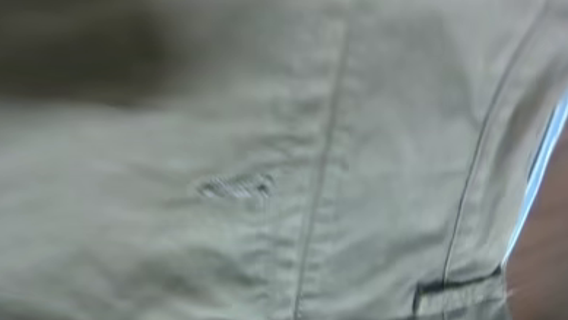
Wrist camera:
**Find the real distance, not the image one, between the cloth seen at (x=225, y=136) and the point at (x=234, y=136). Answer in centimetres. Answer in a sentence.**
The distance separating the cloth seen at (x=225, y=136) and the point at (x=234, y=136) is roughly 0.3 centimetres.

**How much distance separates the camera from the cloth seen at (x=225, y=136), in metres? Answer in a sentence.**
The distance from the camera to the cloth seen at (x=225, y=136) is 0.157 metres.

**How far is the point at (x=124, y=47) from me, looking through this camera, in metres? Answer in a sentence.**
The estimated depth of the point at (x=124, y=47) from the camera is 0.132 metres.

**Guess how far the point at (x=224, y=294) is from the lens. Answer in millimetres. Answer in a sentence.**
The camera is separated from the point at (x=224, y=294) by 185 millimetres.

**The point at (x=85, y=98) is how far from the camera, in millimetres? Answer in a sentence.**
The distance between the lens and the point at (x=85, y=98) is 134 millimetres.

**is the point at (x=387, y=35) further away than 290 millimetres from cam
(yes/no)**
No.

